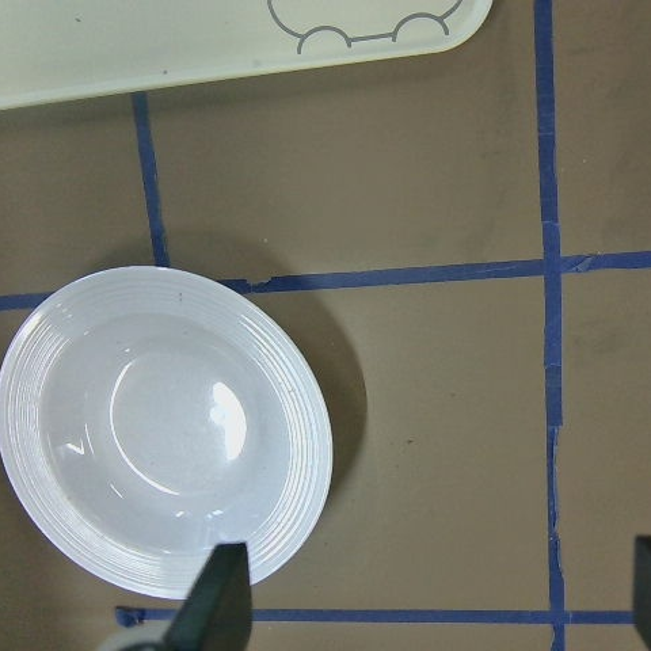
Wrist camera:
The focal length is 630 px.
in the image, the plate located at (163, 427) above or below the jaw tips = above
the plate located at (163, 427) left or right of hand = left
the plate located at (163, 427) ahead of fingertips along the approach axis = 10in
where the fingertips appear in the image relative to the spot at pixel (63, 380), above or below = below
